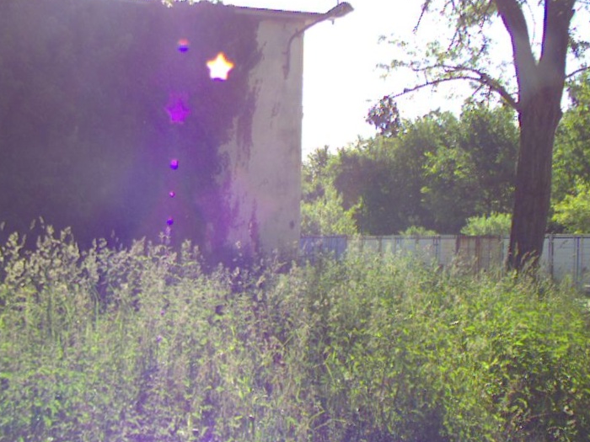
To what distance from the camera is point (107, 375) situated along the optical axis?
427 centimetres

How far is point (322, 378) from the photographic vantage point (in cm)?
500

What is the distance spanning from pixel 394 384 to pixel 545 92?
843 cm

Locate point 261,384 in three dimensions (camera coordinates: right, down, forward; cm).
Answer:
(-22, 100, 532)

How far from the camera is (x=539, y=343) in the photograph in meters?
6.87

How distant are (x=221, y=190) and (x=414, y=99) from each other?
3456mm

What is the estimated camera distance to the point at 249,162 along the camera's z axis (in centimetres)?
1509

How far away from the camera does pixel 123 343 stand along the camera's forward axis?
16.1ft

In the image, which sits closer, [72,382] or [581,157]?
[72,382]

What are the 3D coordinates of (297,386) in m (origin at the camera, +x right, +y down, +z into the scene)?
(0.00, 0.99, 5.25)

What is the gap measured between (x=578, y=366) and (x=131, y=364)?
407 centimetres

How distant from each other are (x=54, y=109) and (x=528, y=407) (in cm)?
851

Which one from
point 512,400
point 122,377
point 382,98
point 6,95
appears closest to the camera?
point 122,377

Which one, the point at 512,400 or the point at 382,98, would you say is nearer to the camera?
the point at 512,400

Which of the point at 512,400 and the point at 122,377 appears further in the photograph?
the point at 512,400

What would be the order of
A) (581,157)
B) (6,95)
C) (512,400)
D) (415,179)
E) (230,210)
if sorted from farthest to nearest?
(415,179), (581,157), (230,210), (6,95), (512,400)

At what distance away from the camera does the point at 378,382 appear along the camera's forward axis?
490cm

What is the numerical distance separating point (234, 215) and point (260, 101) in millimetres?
2081

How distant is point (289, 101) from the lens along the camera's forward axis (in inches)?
621

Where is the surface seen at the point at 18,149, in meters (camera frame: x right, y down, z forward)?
(-4.09, -1.04, 12.02)

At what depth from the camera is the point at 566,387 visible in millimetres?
6845

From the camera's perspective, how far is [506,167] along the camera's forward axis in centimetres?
6580

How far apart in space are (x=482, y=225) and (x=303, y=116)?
3536 centimetres
